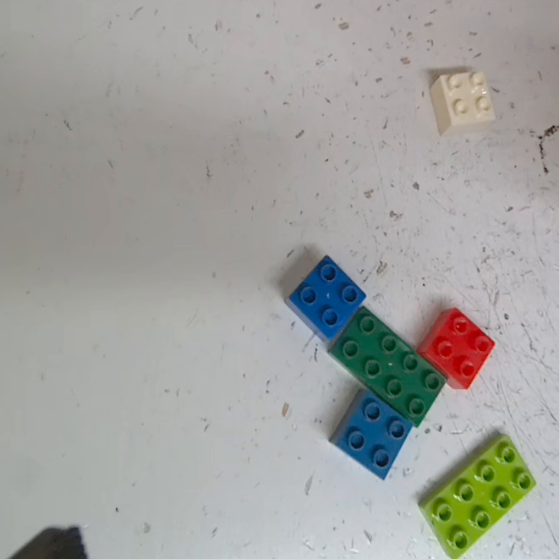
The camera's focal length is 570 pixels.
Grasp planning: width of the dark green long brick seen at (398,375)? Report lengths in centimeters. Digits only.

3.2

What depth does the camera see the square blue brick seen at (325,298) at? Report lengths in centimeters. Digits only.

30.7

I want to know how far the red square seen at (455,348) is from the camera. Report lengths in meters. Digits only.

0.322

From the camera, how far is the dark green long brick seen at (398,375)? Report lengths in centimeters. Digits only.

31.3

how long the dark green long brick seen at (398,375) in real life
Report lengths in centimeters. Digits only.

6.2

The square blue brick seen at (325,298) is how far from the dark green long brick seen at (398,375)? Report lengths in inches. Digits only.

2.3

